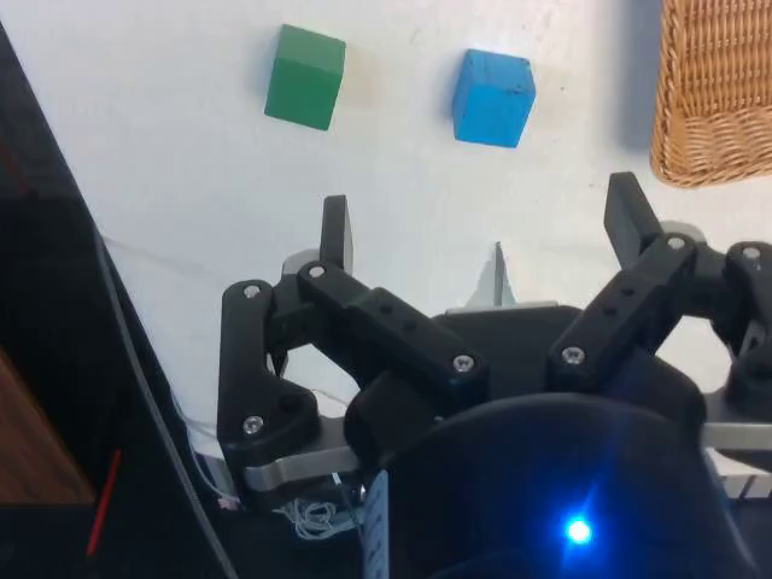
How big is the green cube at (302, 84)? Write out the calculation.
Real size ~ 6.8 cm
Edge pixels: (293, 122), (316, 33)
Size in the image = sqrt((316 - 293)**2 + (122 - 33)**2) = 92 px
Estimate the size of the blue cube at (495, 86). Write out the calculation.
Real size ~ 6.7 cm
Edge pixels: (486, 144), (501, 55)
Size in the image = sqrt((501 - 486)**2 + (144 - 55)**2) = 90 px
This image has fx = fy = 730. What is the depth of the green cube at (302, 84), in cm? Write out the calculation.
Depth = focal length * real size / size in the image = 730 * 6.8 / 92 = 54.0 cm
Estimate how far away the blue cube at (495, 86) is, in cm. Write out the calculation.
Depth = focal length * real size / size in the image = 730 * 6.7 / 90 = 54.3 cm
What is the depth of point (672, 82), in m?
0.51
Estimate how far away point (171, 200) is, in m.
0.67
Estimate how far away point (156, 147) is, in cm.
63.2
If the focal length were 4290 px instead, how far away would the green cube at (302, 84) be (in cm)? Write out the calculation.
Depth = focal length * real size / size in the image = 4290 * 6.8 / 92 = 317.1 cm
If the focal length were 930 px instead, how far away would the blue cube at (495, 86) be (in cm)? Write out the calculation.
Depth = focal length * real size / size in the image = 930 * 6.7 / 90 = 69.2 cm
